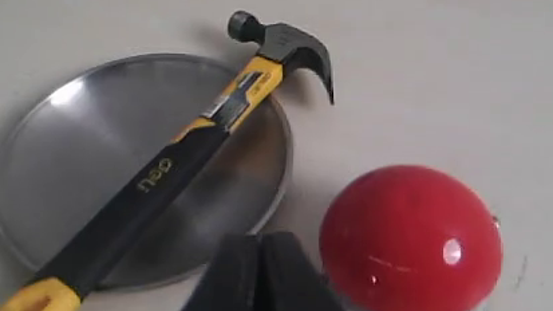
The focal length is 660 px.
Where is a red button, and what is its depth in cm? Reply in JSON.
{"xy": [410, 241], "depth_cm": 32.0}
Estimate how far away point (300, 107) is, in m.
0.481
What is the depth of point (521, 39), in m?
0.506
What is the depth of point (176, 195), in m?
0.408
